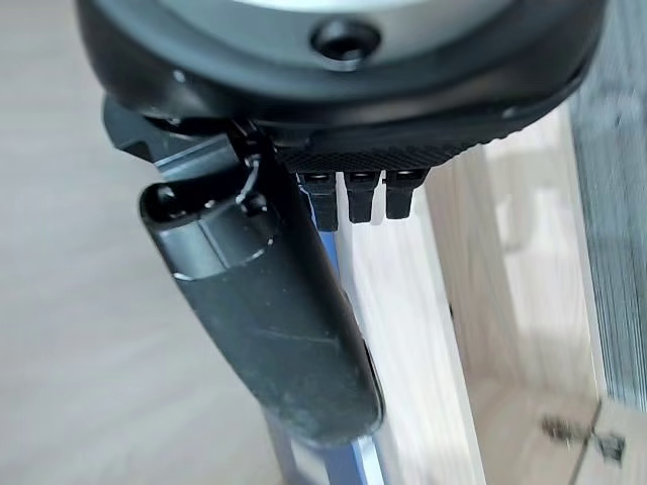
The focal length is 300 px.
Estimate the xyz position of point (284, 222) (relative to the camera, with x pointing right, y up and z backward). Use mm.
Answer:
(-8, 6, -64)

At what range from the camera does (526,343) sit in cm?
50.5

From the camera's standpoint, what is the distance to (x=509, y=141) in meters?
0.449

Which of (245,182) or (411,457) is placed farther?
(411,457)

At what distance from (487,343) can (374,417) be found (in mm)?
547

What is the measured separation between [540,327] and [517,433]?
0.539 feet

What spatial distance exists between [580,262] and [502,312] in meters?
0.139

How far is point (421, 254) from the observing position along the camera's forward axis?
222 mm

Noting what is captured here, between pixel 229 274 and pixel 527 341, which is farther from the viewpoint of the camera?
pixel 527 341

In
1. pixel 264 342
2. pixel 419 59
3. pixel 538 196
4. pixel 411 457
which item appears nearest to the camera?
pixel 419 59

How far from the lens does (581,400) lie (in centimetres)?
46.3

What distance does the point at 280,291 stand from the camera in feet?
0.217

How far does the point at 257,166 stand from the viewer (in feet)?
0.200

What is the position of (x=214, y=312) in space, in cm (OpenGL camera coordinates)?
(-2.3, -1.3, -6.6)

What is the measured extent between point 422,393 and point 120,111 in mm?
277

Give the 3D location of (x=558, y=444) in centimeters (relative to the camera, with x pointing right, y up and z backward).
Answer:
(31.8, -25.8, -40.5)

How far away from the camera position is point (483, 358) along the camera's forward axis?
56.2cm

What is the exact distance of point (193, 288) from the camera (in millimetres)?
63

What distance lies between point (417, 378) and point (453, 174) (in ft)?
1.234

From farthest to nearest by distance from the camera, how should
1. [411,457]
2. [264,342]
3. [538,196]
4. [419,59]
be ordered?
1. [538,196]
2. [411,457]
3. [264,342]
4. [419,59]

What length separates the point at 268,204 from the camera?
0.062 m

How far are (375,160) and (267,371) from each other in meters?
0.059

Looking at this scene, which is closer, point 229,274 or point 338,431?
point 229,274
